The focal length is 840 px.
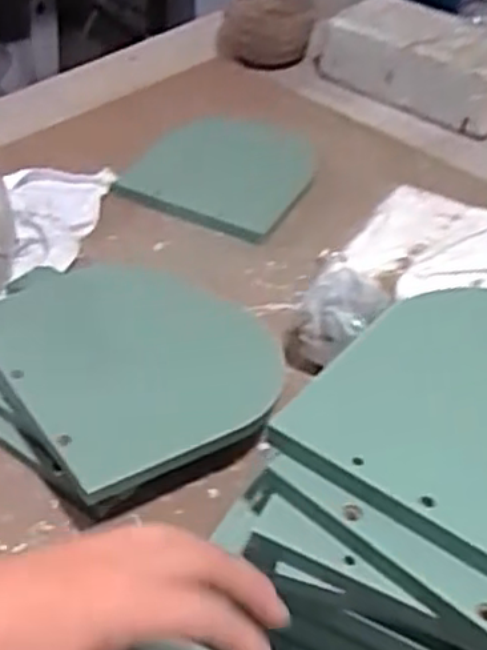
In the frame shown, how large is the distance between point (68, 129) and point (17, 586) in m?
0.68

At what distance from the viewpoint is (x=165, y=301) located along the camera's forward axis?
1.805ft

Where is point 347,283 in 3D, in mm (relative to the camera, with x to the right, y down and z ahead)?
(64, -24, 559)

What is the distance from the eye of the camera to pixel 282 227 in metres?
0.76

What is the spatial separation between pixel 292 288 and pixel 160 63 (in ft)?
1.43

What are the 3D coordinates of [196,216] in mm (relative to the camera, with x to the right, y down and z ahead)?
(-45, -93, 770)

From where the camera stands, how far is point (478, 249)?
22.55 inches

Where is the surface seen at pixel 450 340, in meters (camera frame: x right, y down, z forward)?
(0.110, 0.011, 0.483)

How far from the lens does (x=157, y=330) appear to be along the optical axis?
0.53m

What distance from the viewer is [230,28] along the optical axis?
3.253 ft

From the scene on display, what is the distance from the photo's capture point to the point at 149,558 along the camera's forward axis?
0.31 metres

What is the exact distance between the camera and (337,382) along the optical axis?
51.0 cm

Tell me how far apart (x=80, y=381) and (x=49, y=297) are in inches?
4.37

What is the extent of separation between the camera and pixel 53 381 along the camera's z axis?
1.685 feet

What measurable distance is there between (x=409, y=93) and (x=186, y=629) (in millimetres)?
750

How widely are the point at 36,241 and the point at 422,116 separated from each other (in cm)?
45.8

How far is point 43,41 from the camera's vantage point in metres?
1.94

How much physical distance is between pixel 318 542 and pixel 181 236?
438 mm
